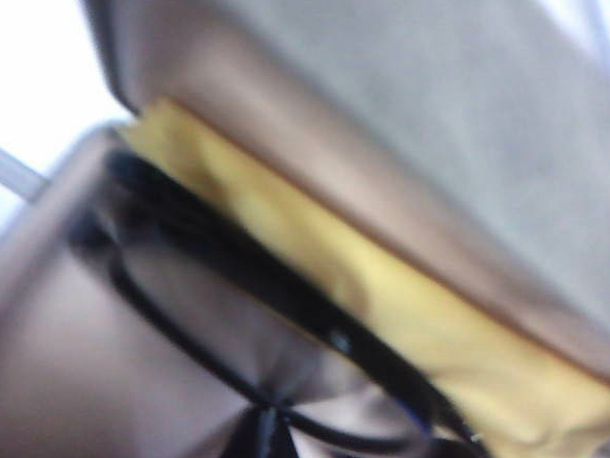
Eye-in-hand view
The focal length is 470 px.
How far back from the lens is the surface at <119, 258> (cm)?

Depth: 11 centimeters.

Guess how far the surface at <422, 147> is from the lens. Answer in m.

Close to 0.15 meters.

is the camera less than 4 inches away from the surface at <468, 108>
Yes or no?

no

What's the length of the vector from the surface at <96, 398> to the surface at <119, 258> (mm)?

Somewhere around 32 millimeters.

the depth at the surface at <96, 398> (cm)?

Maybe 11 centimeters.

